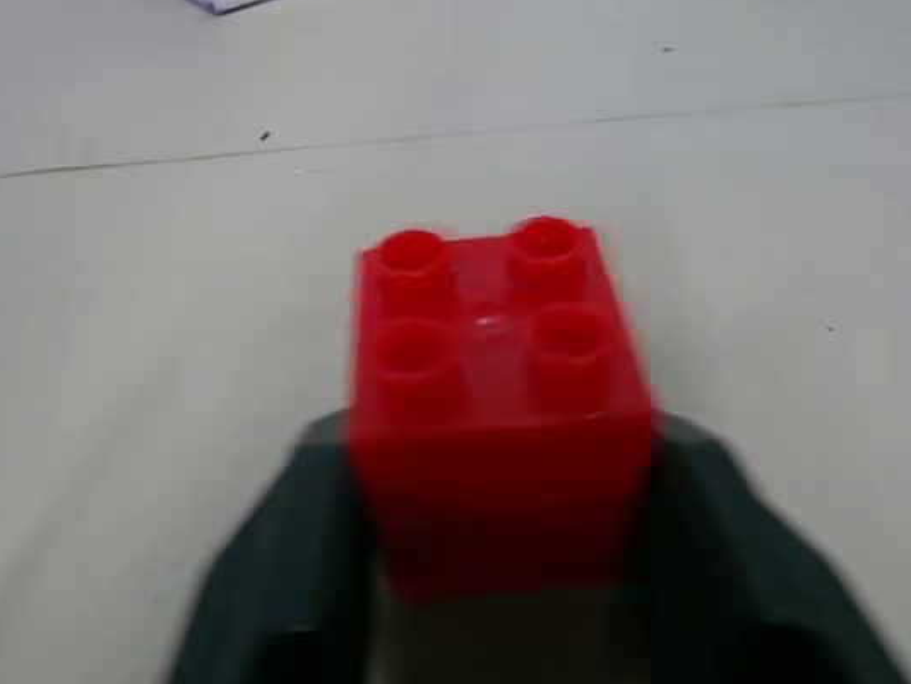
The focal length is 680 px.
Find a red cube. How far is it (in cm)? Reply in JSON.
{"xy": [502, 415], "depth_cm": 6.8}
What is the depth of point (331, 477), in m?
0.070
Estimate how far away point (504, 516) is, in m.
0.075
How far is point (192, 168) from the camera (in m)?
0.186
